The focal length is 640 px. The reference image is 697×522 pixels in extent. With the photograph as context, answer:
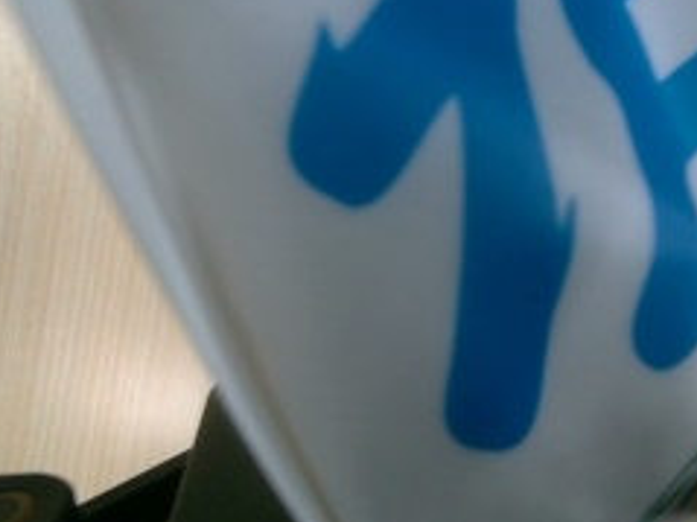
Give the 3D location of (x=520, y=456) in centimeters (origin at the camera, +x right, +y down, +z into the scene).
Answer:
(1.7, 2.0, 6.3)

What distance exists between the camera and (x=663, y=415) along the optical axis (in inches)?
2.50

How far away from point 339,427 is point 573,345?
2.4cm

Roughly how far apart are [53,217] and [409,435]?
20.2 centimetres

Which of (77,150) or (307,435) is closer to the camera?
(307,435)

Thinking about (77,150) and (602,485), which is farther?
(77,150)

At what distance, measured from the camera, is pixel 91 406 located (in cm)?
29.3

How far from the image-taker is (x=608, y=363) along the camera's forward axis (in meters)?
0.06

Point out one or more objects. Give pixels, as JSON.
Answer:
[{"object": "white bag", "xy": [465, 182]}]

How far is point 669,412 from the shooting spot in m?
0.06

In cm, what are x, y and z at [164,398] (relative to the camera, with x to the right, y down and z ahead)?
(-10.0, 7.6, 37.6)

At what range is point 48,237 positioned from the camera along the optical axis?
0.23m

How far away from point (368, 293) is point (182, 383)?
358 millimetres

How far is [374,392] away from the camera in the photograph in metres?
0.06

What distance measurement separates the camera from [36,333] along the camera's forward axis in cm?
24.0

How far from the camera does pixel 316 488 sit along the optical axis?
0.206 feet

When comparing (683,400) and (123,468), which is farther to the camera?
(123,468)
